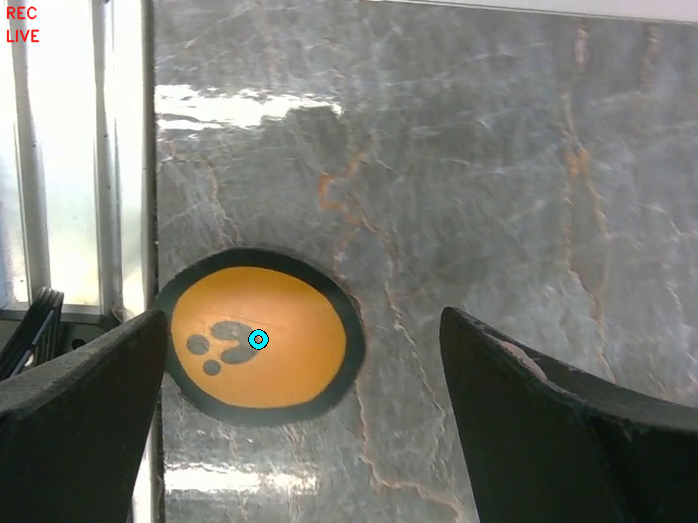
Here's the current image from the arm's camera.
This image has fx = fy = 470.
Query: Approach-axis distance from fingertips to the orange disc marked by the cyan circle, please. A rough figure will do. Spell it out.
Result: one inch
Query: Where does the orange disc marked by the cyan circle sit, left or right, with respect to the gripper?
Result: left
